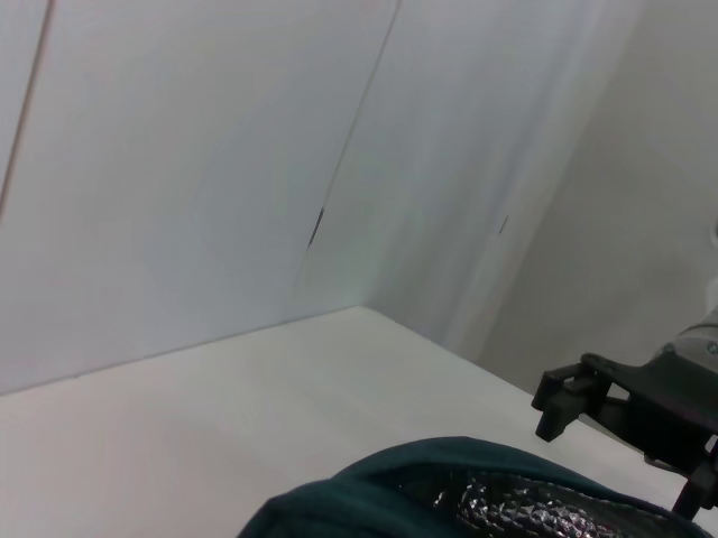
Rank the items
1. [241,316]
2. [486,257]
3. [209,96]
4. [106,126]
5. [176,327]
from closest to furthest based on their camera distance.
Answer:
[106,126], [209,96], [176,327], [241,316], [486,257]

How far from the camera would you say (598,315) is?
1.560 metres

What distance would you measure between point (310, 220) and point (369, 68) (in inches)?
6.24

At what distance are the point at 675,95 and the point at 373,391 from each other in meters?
1.127

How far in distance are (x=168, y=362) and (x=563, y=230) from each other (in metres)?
1.197

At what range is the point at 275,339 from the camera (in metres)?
0.716

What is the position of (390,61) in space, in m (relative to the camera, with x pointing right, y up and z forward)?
(0.039, 0.212, 0.686)

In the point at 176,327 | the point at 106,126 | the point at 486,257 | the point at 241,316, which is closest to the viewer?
the point at 106,126

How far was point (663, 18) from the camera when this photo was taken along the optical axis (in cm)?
145.9

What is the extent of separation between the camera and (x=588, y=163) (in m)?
1.547

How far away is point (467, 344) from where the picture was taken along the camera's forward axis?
153.1cm

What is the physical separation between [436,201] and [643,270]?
2.486 ft

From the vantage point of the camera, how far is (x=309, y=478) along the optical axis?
508 mm

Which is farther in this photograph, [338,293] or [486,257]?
[486,257]

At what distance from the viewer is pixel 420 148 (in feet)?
2.748

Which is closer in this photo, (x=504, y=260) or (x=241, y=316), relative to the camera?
(x=241, y=316)

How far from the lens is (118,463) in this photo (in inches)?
17.38

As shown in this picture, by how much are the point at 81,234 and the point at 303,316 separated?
0.365 m

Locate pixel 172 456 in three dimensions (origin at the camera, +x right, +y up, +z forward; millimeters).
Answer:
(-122, -126, 469)

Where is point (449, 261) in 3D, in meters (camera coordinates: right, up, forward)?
(0.164, 0.018, 1.145)

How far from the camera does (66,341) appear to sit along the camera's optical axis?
0.486m

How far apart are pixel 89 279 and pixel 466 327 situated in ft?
3.508

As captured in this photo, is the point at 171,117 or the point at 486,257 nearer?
the point at 171,117
